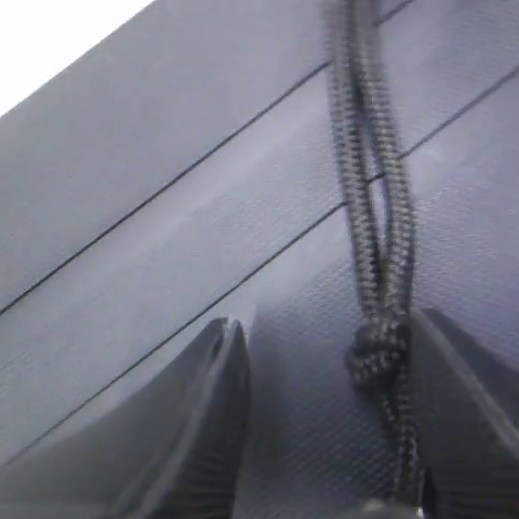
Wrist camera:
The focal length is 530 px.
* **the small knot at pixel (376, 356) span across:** 12 mm
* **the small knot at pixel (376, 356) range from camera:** 122 mm
